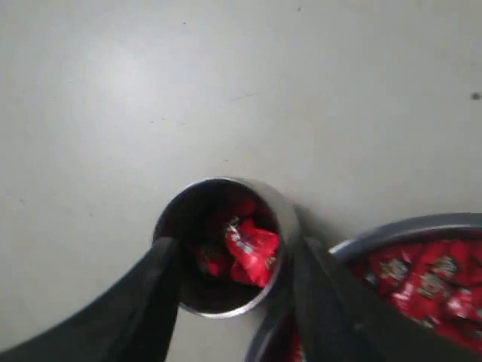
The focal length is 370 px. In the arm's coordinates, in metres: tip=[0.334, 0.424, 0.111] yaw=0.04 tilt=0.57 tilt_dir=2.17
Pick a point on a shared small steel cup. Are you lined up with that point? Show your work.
Shared small steel cup: at (224, 182)
Going straight down, the gripper lands at: (271, 249)
Offset right in the image ≈ -0.025 m
Offset up in the image ≈ 0.031 m
Image right, in the arm's axes = (cos(yaw), sin(yaw)) = (cos(0.04), sin(0.04)) = (0.999, 0.040)
Image up, in the arm's axes = (-sin(yaw), cos(yaw)) = (-0.040, 0.999)
Move = offset right · image right + offset up · image up = -0.025 · (0.999, 0.040) + 0.031 · (-0.040, 0.999) = (-0.026, 0.030) m
New position = tip + move = (0.334, 0.424) + (-0.026, 0.030) = (0.308, 0.454) m
Length of the move = √((-0.026)² + 0.030²) = 0.040 m
Lined up (within 0.02 m)? 0.040 ≥ 0.02, so no
